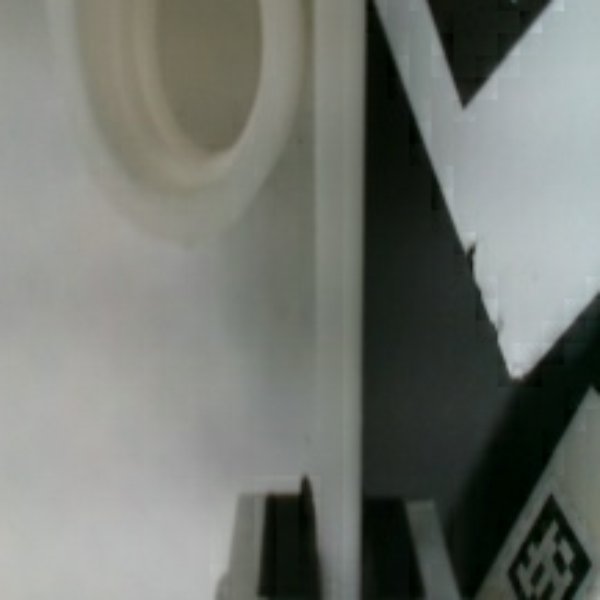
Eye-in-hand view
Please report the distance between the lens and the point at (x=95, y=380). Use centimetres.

Roughly 9.7 centimetres.

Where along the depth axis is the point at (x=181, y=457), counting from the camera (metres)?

Roughly 0.100 metres.

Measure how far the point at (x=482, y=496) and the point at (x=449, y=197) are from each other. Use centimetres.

Roughly 5.7 centimetres.

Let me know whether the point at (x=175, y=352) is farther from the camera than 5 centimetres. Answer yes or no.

Yes.

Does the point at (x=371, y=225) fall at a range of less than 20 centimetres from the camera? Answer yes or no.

Yes.

